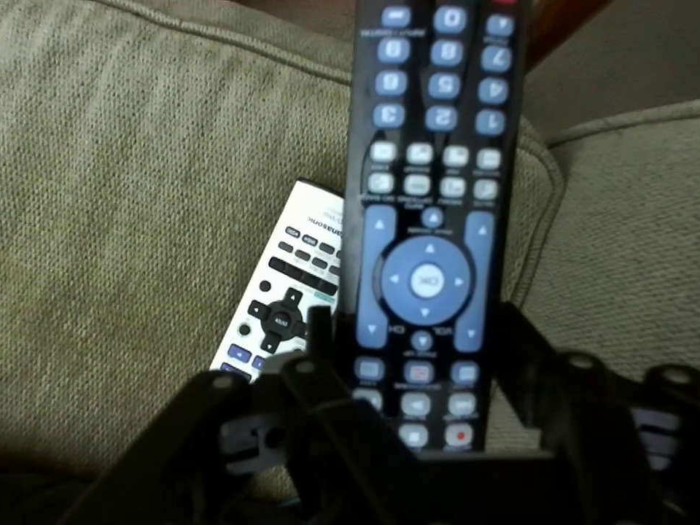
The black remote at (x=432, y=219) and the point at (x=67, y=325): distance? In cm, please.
24.9 centimetres.
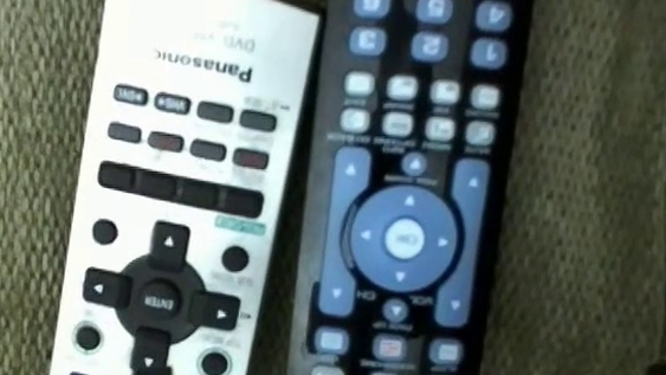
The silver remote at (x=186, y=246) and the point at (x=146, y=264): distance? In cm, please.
1.1 centimetres.
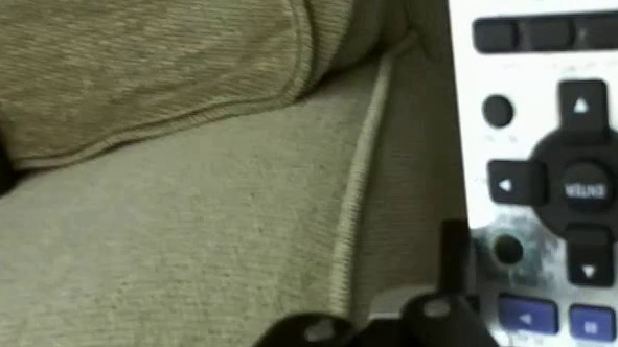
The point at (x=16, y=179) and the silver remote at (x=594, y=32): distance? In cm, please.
41.5 centimetres.
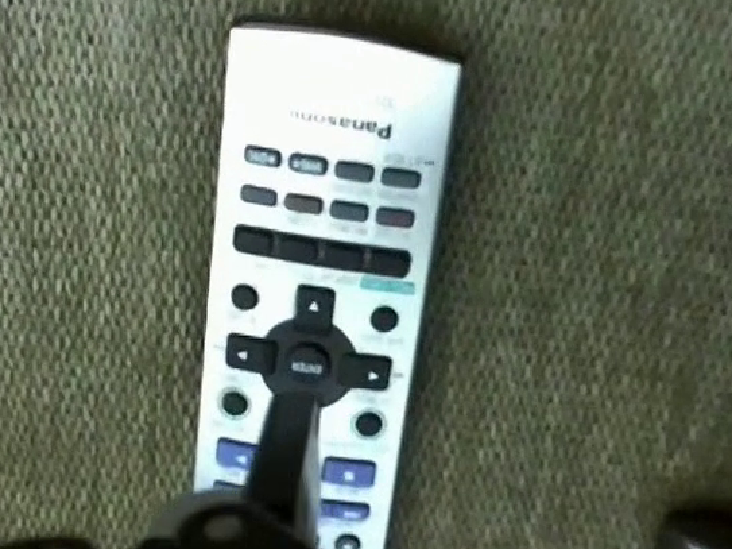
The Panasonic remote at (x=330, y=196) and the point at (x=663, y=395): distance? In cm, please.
10.4 centimetres.
